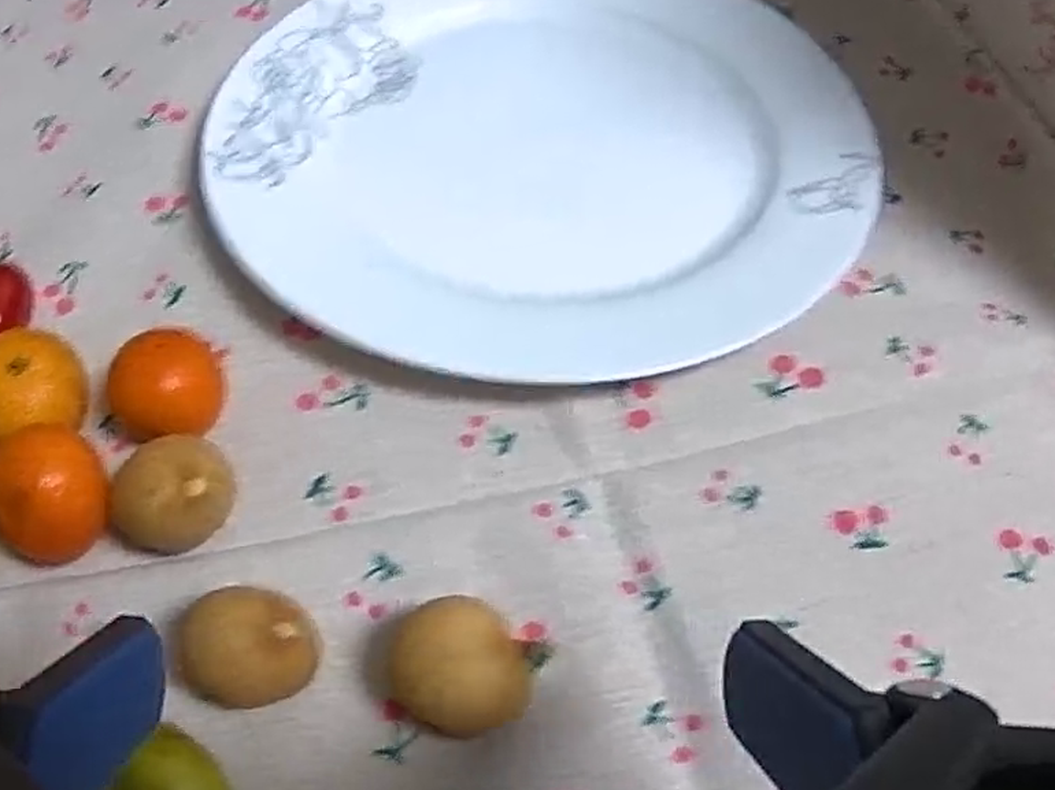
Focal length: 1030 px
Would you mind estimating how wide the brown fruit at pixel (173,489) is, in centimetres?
about 2.8 centimetres

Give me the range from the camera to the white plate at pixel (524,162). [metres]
about 0.305 metres

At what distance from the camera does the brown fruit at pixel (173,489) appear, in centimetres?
about 22.0 centimetres

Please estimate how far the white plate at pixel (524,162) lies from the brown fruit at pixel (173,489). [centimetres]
about 15.1 centimetres

